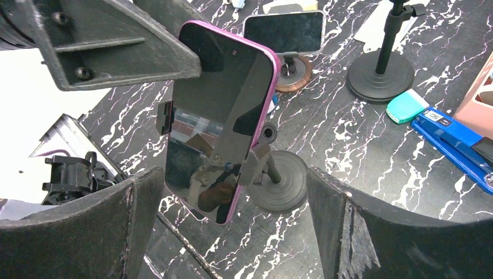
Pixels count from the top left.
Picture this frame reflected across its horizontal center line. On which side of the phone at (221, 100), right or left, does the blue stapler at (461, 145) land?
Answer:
right
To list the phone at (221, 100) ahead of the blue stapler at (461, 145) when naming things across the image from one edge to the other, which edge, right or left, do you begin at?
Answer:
left
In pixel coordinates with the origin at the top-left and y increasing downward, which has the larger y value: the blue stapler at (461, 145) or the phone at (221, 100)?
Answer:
the blue stapler
